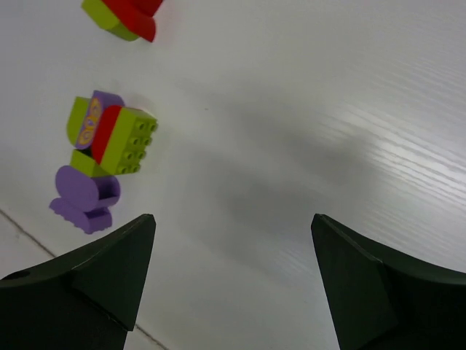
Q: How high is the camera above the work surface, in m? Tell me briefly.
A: It's 0.24 m up.
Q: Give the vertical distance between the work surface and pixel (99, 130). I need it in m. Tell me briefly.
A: Its height is 0.03 m.
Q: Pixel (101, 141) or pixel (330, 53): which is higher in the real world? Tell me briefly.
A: It's pixel (101, 141).
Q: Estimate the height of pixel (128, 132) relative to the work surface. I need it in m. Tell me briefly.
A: It's 0.03 m up.
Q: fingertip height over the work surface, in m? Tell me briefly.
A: The drop is 0.11 m.
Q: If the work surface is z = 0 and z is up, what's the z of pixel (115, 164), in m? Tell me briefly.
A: Its height is 0.03 m.
